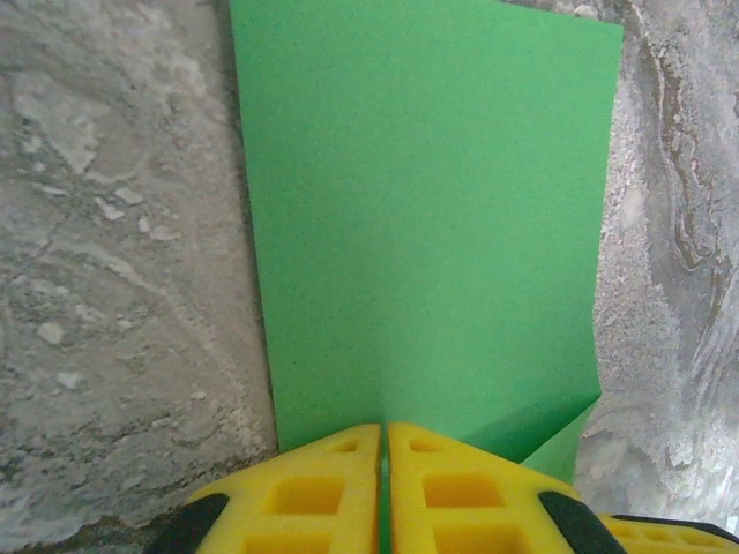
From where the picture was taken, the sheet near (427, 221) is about 8.7 cm away.
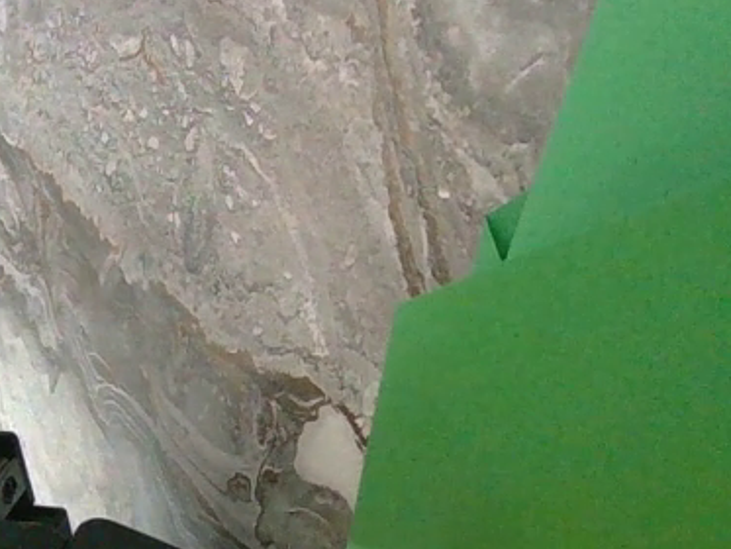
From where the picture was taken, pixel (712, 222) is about 6.8 cm away.
